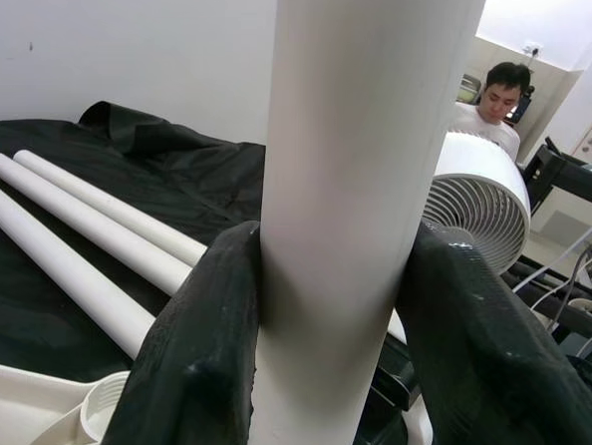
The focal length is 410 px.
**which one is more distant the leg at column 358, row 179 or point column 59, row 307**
point column 59, row 307

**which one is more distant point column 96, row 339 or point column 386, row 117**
point column 96, row 339

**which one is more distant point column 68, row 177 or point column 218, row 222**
point column 218, row 222

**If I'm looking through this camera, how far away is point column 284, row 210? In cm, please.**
about 7 centimetres

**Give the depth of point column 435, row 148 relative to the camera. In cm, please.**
about 7 centimetres

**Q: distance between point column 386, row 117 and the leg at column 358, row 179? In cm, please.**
about 1 centimetre

